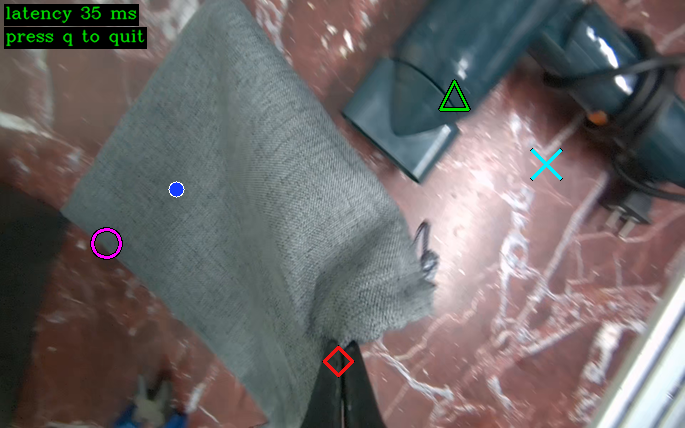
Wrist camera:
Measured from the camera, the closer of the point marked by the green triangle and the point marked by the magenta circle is the point marked by the green triangle.
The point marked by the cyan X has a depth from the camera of 18.6 cm.
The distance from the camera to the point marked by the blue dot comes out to 18.5 cm.
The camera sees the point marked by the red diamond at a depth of 8.0 cm.
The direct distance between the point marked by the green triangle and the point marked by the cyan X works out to 11.5 cm.
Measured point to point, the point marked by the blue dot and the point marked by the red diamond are 17.6 cm apart.
